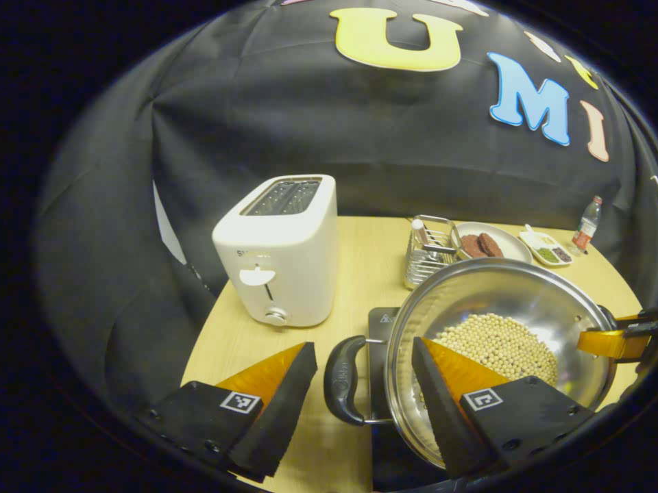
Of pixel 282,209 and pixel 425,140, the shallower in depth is pixel 282,209.
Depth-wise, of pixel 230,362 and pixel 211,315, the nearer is pixel 230,362.
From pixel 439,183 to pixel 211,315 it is 64.0 cm.
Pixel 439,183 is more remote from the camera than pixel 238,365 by 25.6 cm.
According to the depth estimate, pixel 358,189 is 56.1 cm from the camera.
